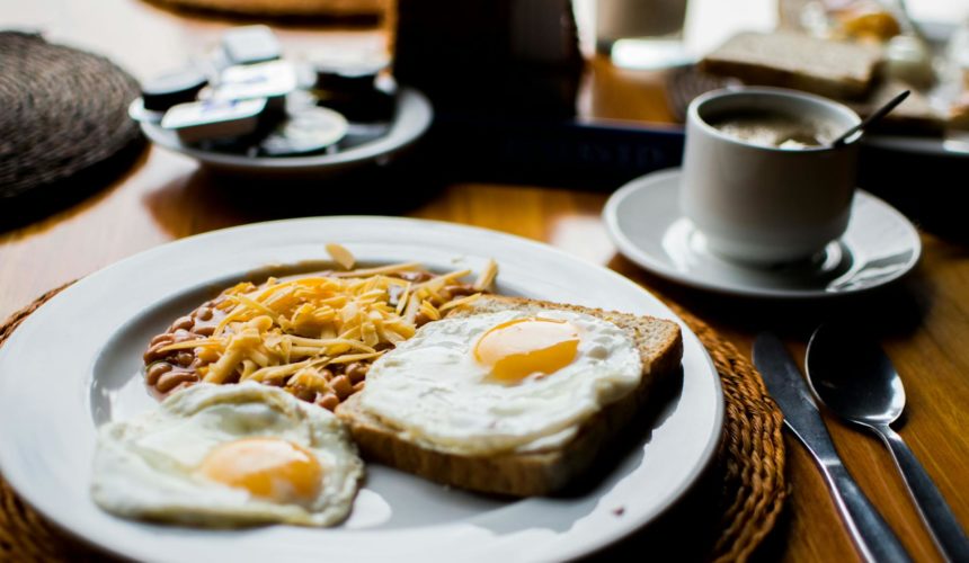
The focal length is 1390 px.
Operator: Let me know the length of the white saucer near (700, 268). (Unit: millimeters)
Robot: Approx. 144 mm.
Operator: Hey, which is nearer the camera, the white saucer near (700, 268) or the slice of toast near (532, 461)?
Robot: The slice of toast.
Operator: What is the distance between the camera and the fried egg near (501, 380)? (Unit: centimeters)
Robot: Approx. 50.5 cm.
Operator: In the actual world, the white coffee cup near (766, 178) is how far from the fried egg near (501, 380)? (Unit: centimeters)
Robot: Approx. 17.3 cm.
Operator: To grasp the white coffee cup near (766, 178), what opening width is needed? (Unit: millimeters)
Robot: Approx. 80 mm.
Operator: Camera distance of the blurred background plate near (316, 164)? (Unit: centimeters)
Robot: Approx. 66.6 cm.
